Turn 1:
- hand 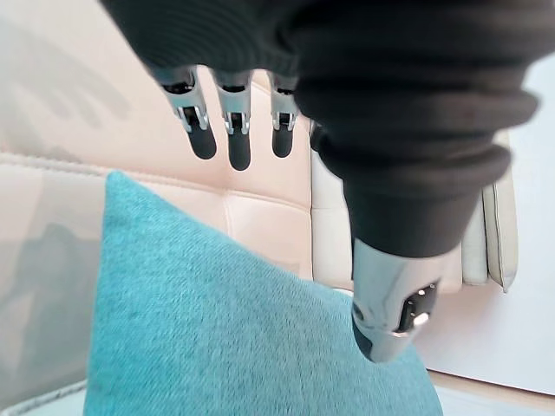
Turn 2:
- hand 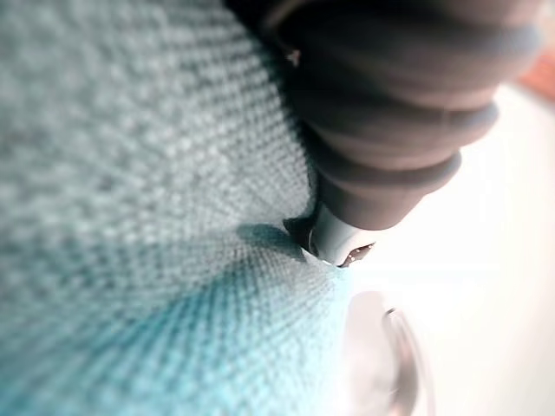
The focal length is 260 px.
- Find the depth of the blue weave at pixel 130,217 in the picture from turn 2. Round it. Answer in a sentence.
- The camera depth at the blue weave at pixel 130,217 in the picture from turn 2 is 6 cm.
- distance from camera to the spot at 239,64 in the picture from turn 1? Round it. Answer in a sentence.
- The spot at 239,64 in the picture from turn 1 appears at a camera distance of 7 cm.
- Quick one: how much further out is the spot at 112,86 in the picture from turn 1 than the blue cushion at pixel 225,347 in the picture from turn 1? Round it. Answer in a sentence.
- How much farther the spot at 112,86 in the picture from turn 1 is than the blue cushion at pixel 225,347 in the picture from turn 1 from the camera: 10 cm.
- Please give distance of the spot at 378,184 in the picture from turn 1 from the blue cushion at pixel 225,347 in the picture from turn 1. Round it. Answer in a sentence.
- The 3D distance between the spot at 378,184 in the picture from turn 1 and the blue cushion at pixel 225,347 in the picture from turn 1 comes to 12 cm.
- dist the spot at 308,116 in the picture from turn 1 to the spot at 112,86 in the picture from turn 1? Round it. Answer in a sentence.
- A string stretched from the spot at 308,116 in the picture from turn 1 to the spot at 112,86 in the picture from turn 1 would measure 26 cm.
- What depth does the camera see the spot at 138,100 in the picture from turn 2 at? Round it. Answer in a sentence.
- The distance between the lens and the spot at 138,100 in the picture from turn 2 is 5 cm.
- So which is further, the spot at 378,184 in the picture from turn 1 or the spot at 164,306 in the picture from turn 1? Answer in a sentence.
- Measured from the camera, the farther of the spot at 378,184 in the picture from turn 1 and the spot at 164,306 in the picture from turn 1 is the spot at 164,306 in the picture from turn 1.
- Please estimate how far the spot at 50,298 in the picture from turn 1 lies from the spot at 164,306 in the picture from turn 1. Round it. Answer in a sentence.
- The spot at 164,306 in the picture from turn 1 lies at a distance from the spot at 50,298 in the picture from turn 1 of about 14 cm.
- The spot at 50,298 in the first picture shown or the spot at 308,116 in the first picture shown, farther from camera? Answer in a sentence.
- Of the spot at 50,298 in the first picture shown and the spot at 308,116 in the first picture shown, the more remote from the camera is the spot at 50,298 in the first picture shown.
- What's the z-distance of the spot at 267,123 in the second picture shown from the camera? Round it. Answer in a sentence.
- From the lens, the spot at 267,123 in the second picture shown is about 7 cm away.
